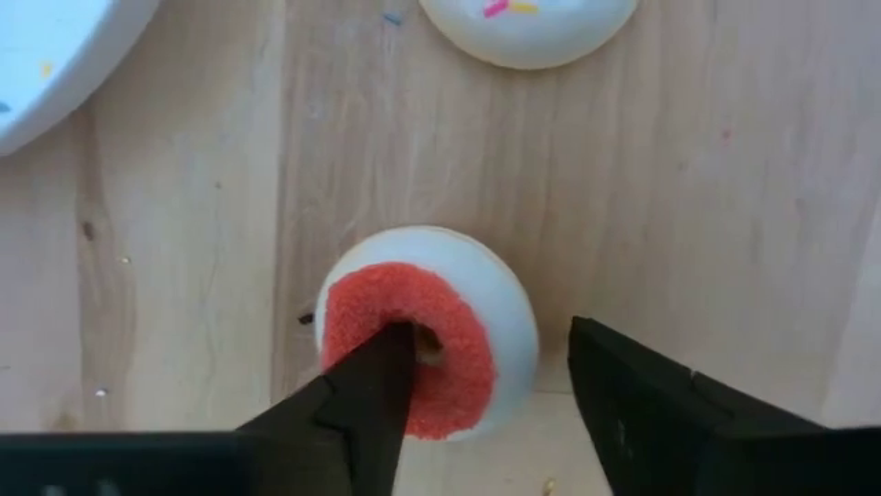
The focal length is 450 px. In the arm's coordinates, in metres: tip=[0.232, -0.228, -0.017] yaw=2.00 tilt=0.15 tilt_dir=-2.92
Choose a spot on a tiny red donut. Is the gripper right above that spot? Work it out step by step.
Tiny red donut: at (428, 331)
Spot straight below the gripper: (485, 330)
Offset right in the picture ~ -0.015 m
Offset up in the picture ~ 0.007 m
Picture right, in the arm's axes = (cos(yaw), sin(yaw)) = (cos(2.00), sin(2.00)) = (-0.416, 0.909)
Picture up, in the arm's axes = (-sin(yaw), cos(yaw)) = (-0.909, -0.416)
Move = offset right * picture right + offset up * picture up = -0.015 * (-0.416, 0.909) + 0.007 * (-0.909, -0.416) = (0.000, -0.017) m
Goal = tip + move = (0.232, -0.228) + (0.000, -0.017) = (0.232, -0.245) m
Distance to move = sqrt(0.000**2 + (-0.017)**2) = 0.017 m
Lined up (within 0.02 m)? 0.017 < 0.02, so yes
